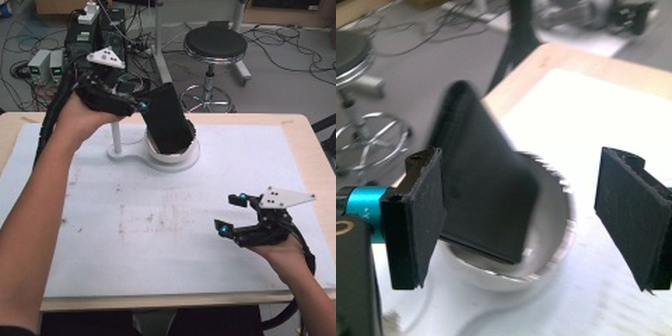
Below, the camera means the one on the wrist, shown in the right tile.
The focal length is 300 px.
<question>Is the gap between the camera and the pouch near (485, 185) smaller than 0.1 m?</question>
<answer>Nope</answer>
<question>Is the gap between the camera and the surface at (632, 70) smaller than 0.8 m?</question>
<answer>Yep</answer>
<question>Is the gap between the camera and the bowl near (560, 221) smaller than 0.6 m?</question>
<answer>Yep</answer>
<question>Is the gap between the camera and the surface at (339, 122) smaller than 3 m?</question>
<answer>Yep</answer>
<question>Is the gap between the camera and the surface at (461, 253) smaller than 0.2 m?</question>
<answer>Nope</answer>
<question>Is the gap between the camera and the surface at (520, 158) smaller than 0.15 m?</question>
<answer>Nope</answer>
